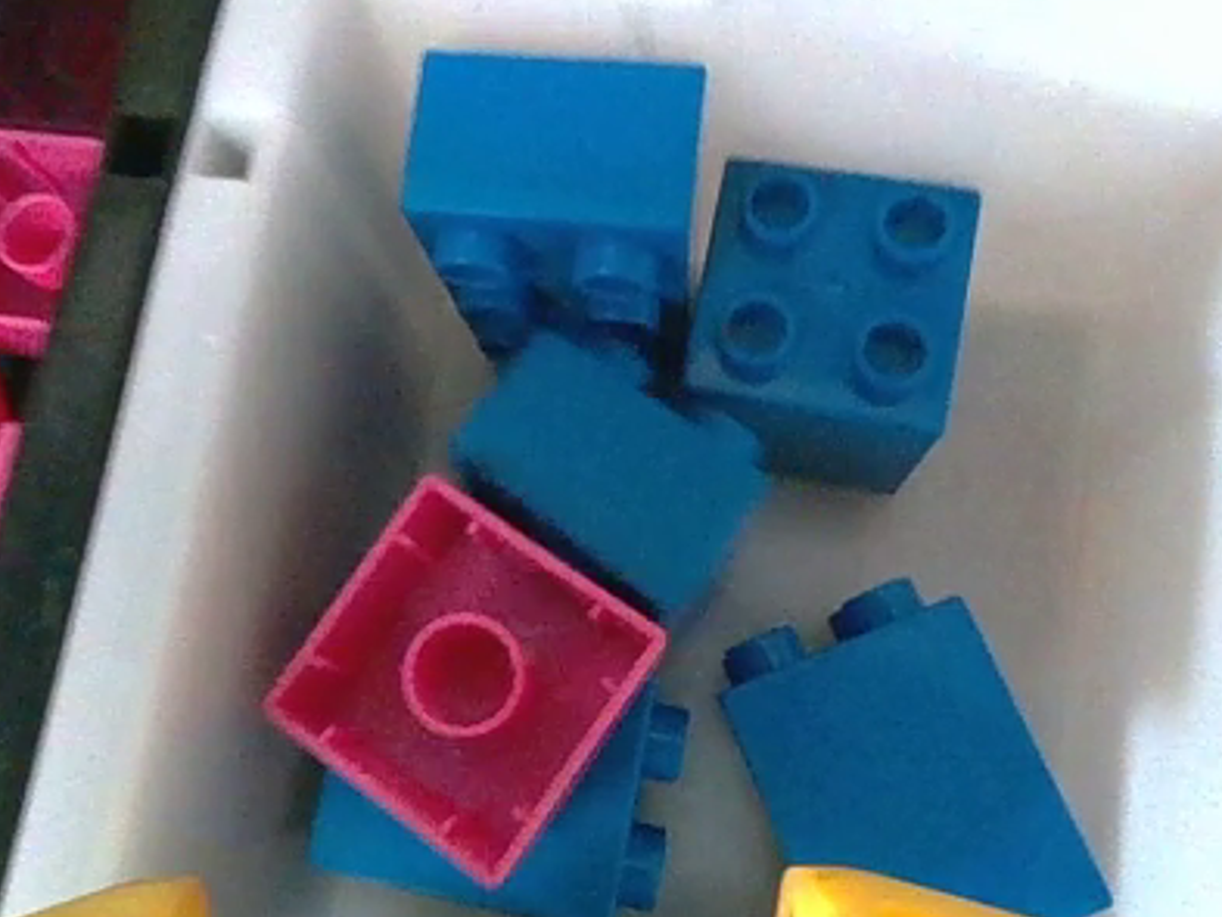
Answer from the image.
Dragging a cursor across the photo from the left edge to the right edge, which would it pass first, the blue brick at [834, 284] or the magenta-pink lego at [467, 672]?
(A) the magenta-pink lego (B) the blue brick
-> A
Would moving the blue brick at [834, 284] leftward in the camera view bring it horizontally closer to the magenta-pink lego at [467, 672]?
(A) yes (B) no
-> A
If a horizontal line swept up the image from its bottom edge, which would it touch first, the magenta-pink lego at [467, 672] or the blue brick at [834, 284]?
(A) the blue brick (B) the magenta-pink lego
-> B
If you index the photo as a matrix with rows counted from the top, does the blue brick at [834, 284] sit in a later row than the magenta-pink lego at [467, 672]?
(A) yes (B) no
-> B
